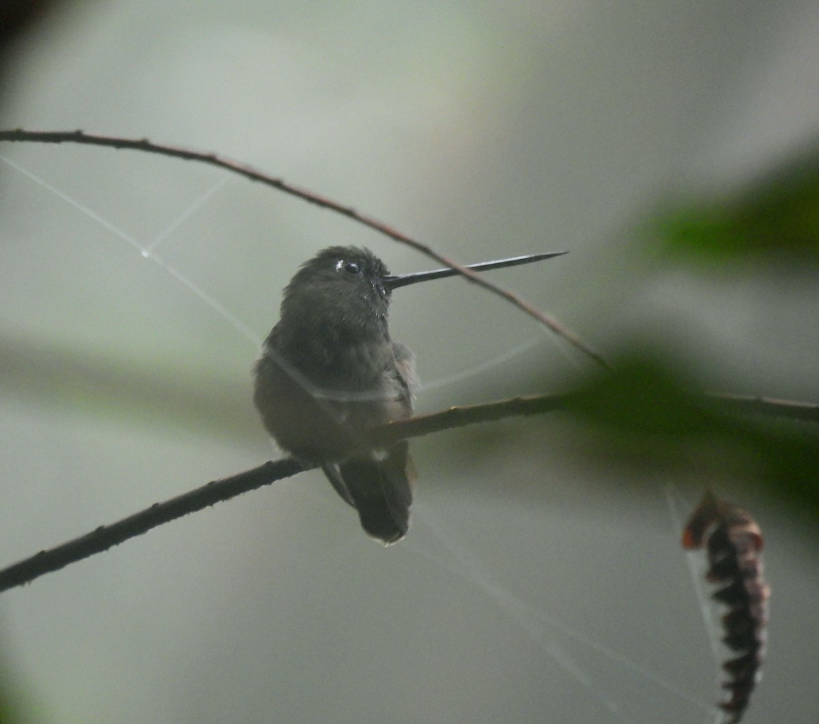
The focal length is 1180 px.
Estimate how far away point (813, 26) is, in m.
0.19
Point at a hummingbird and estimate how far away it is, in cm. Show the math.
Position in the image: (347, 379)
Endpoints: (339, 246), (371, 536)
Size in the image = √((371 - 339)² + (536 - 246)²) = 292 px
Real size ≈ 5.2 cm
Distance from the camera = focal length · real size / size in the image = 1180 · 5.2 / 292 = 21.0 cm
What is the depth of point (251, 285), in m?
0.22
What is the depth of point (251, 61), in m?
0.24
